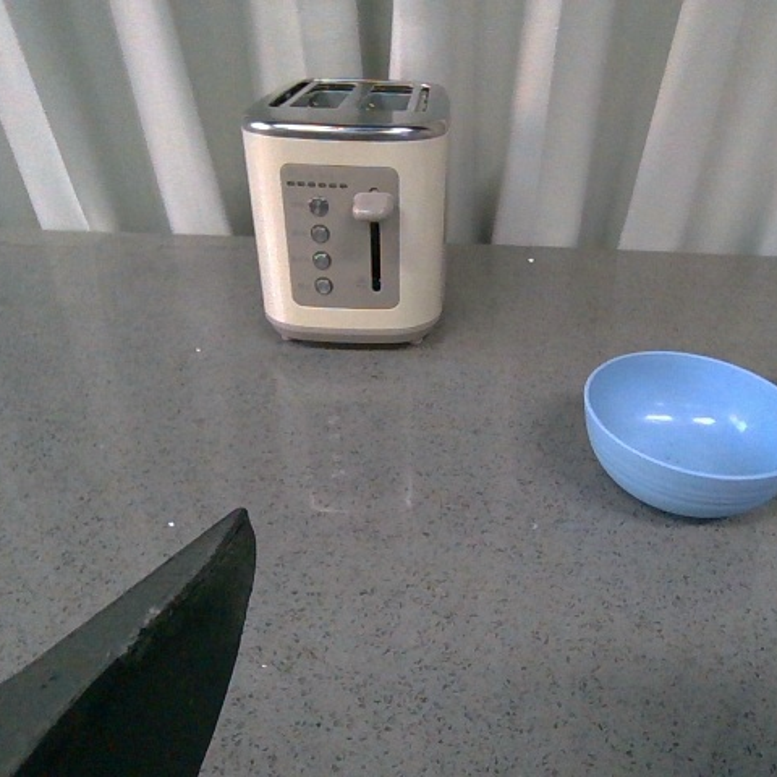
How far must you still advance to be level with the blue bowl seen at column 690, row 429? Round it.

29 cm.

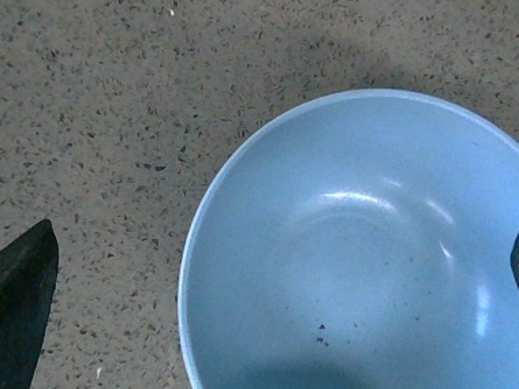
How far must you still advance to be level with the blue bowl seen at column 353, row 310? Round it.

7 cm.

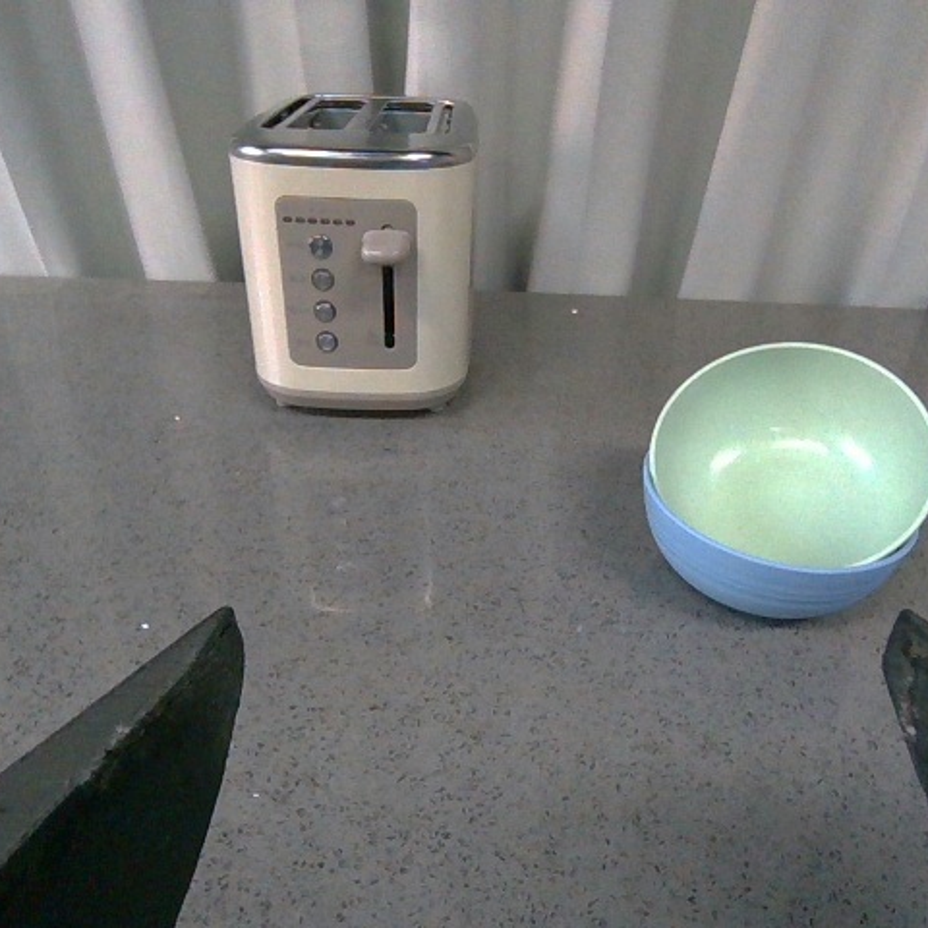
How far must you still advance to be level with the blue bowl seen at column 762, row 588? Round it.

20 cm.

